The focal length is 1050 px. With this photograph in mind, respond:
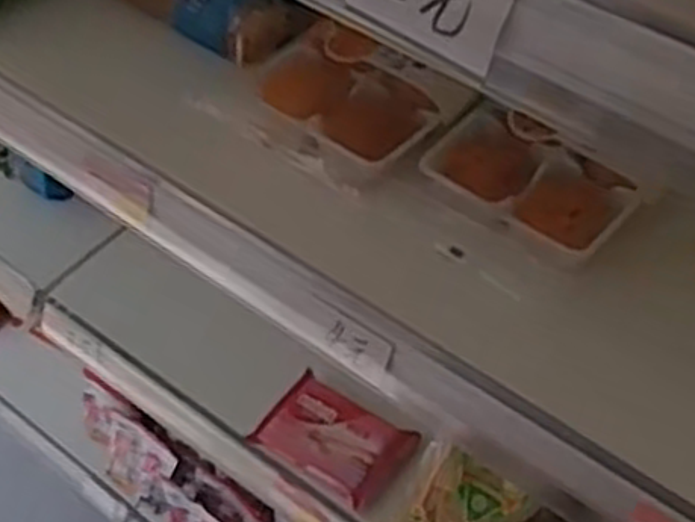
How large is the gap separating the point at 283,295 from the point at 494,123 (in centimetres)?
18.6

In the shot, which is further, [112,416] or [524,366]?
[112,416]

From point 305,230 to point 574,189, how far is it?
0.179 meters

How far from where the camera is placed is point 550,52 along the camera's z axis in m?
0.392

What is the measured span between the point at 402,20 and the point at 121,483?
1.324 meters

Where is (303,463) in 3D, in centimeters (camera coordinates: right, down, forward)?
(-4.4, 20.2, 103.6)

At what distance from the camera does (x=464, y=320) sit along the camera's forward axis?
2.157 ft

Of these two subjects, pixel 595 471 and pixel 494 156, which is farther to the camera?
pixel 494 156

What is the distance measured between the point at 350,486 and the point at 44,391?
0.947 m

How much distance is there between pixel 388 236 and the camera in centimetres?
68.9

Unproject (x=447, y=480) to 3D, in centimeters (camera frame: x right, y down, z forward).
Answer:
(9.3, 20.3, 95.8)

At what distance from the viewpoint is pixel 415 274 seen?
676 millimetres

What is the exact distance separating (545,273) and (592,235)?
40 mm

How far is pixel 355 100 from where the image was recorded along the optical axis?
74.7 centimetres

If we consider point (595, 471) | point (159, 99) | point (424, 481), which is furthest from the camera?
point (424, 481)

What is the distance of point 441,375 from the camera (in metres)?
0.650

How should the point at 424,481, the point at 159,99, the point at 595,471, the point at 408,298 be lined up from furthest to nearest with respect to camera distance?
the point at 424,481
the point at 159,99
the point at 408,298
the point at 595,471

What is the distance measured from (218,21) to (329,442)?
439mm

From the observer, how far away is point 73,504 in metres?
1.745

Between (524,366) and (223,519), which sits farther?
(223,519)

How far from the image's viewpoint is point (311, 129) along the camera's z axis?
74.0 cm

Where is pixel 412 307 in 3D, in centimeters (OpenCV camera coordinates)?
(4.2, 3.0, 66.7)

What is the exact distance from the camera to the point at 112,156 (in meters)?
0.806
